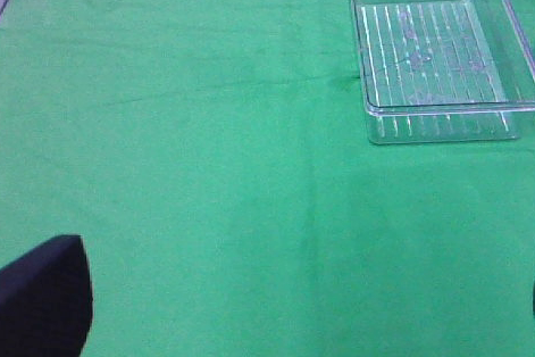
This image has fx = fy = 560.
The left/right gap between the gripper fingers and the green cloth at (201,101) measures 9 centimetres left.
